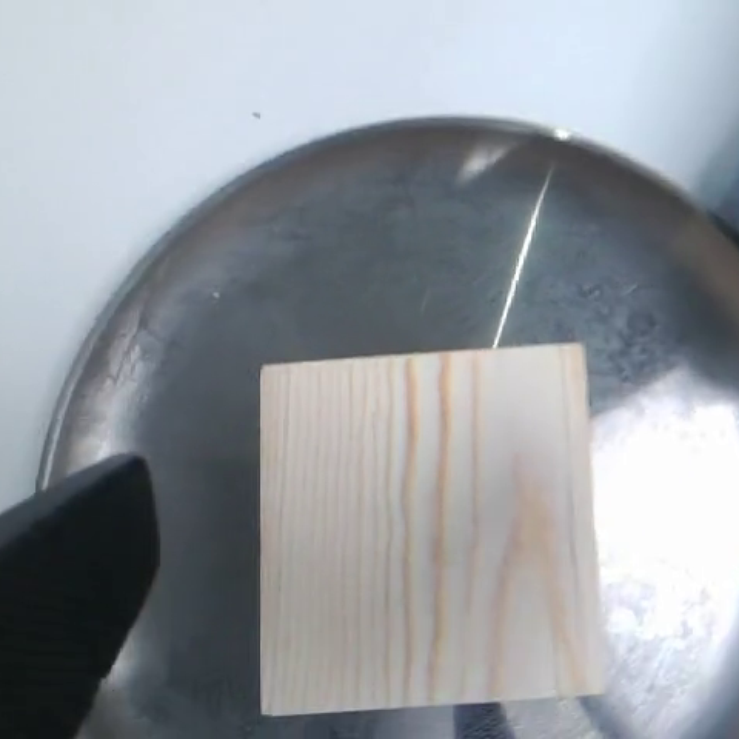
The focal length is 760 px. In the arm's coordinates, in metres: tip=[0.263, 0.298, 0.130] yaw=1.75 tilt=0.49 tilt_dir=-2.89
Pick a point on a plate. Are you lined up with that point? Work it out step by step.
Plate: pixel (350, 233)
Where the gripper would land: (466, 492)
Offset right in the picture ≈ -0.044 m
Offset up in the picture ≈ 0.090 m
Picture right, in the arm's axes = (cos(yaw), sin(yaw)) = (cos(1.75), sin(1.75)) = (-0.178, 0.984)
Picture up, in the arm's axes = (-sin(yaw), cos(yaw)) = (-0.984, -0.178)
Move = offset right × picture right + offset up × picture up = -0.044 × (-0.178, 0.984) + 0.090 × (-0.984, -0.178) = (-0.081, -0.059) m
New position = tip + move = (0.263, 0.298) + (-0.081, -0.059) = (0.182, 0.239) m
Length of the move = √((-0.081)² + (-0.059)²) = 0.100 m
Lined up (within 0.02 m)? 0.100 ≥ 0.02, so no
